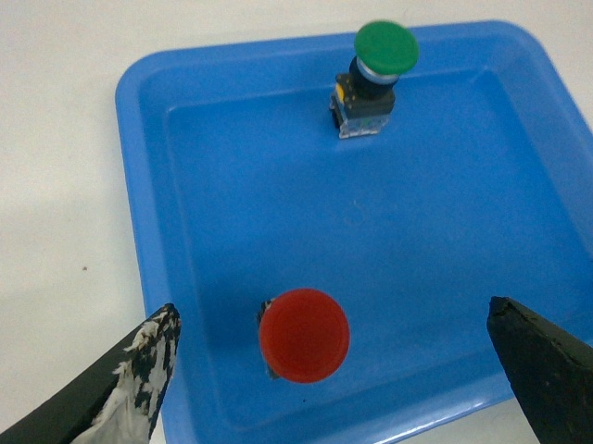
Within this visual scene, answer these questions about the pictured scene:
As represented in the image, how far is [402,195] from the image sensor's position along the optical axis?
270mm

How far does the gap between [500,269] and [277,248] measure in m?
0.158

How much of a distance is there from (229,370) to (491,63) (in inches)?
12.61

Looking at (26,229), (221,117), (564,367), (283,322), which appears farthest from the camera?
(221,117)

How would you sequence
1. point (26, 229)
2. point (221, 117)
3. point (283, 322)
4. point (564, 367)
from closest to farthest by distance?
1. point (564, 367)
2. point (283, 322)
3. point (26, 229)
4. point (221, 117)

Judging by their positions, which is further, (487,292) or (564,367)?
(487,292)

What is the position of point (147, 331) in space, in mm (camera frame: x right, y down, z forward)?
(-35, 22, 85)

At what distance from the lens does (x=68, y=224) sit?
229 millimetres

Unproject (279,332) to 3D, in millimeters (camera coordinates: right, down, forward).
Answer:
(-10, 40, 155)

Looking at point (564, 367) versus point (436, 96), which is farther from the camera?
point (436, 96)

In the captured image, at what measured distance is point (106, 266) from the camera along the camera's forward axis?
224mm

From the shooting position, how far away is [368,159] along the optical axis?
274 mm

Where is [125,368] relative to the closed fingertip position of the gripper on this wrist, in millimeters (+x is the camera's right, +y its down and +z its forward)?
(-44, 4, -26)

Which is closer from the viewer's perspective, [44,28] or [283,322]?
[283,322]

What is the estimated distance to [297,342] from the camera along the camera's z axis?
15.5 cm

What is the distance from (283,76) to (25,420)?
256 mm

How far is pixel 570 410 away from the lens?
7.6cm

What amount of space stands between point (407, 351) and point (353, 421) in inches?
2.35

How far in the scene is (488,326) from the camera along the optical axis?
0.342 feet

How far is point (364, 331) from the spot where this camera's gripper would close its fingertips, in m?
0.142

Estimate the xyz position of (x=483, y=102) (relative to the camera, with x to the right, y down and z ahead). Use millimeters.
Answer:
(151, -112, 311)

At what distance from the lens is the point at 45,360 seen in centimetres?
20.5

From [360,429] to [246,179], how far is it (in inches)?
6.51

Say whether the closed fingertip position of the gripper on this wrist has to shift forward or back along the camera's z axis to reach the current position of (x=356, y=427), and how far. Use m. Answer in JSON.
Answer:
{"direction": "forward", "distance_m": 0.090}

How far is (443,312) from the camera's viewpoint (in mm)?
246

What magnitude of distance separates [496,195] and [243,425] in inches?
9.36

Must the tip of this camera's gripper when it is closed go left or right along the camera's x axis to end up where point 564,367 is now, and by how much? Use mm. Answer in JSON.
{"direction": "right", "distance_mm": 46}
